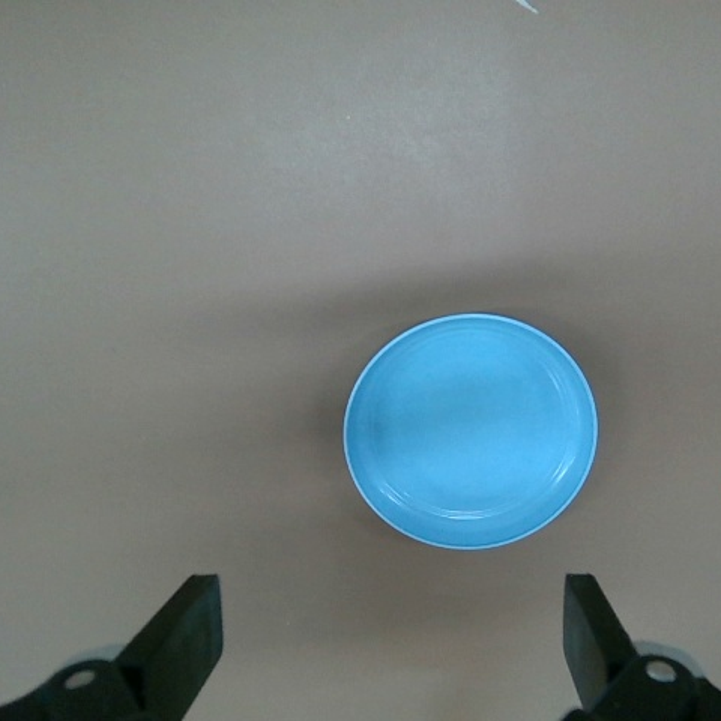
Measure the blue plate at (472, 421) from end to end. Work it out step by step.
Actual size: about 19.7 cm
Opposite edges: (344, 431), (597, 431)
Apparent size = 597 - 344 = 253 px
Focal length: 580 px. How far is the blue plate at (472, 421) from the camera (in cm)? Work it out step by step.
Depth = focal length * actual size / apparent size = 580 * 19.7 / 253 = 45.2 cm
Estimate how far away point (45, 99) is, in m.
0.403
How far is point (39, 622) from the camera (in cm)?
51.0
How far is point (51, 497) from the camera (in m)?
0.480
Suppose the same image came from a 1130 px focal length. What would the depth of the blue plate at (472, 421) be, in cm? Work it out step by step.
Depth = focal length * actual size / apparent size = 1130 * 19.7 / 253 = 88.0 cm
